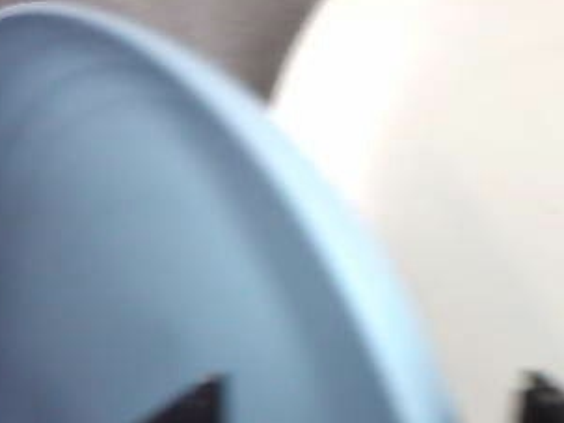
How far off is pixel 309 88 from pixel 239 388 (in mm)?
124

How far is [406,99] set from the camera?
25.9 cm

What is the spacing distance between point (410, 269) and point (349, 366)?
131 millimetres

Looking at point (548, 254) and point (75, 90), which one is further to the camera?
point (548, 254)

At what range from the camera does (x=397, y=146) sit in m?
0.27

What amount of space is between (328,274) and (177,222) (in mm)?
53

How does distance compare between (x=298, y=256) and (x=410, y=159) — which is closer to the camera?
(x=298, y=256)

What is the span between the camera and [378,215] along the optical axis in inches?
10.84

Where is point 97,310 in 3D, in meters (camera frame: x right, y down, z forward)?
(-0.040, 0.022, 0.192)

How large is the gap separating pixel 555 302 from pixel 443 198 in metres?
0.05

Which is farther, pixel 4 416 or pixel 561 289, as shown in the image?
pixel 561 289

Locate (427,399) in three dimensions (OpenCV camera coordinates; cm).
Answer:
(2.0, 2.7, 11.7)

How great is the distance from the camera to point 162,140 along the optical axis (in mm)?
170

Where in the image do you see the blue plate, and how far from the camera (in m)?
(120, 323), 0.188 m

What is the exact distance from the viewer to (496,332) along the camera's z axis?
0.26 metres

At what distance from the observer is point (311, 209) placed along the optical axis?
12.2 centimetres

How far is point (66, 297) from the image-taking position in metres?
0.20

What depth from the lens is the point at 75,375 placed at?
0.656 ft
